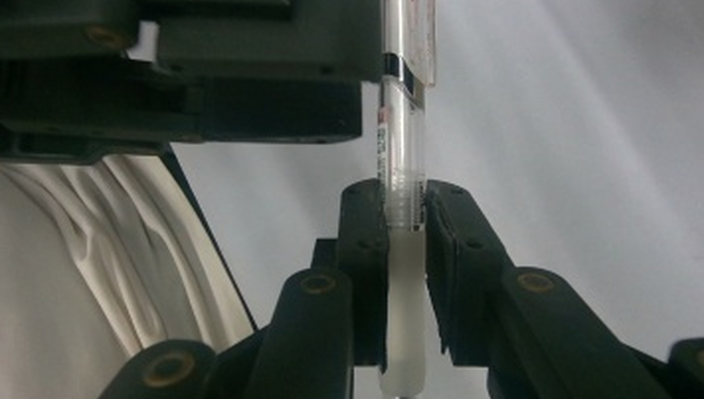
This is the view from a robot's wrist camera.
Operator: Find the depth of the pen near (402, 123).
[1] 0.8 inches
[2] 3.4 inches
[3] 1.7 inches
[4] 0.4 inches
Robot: 2
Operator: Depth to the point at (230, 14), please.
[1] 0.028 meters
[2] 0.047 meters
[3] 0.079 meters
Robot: 3
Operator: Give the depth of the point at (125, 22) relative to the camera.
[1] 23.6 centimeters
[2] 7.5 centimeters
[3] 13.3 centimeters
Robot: 2
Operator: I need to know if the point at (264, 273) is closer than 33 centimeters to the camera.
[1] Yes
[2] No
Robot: 1
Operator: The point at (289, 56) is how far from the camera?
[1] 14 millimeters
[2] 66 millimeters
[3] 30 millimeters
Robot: 2
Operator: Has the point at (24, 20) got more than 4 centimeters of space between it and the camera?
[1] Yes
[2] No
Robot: 1
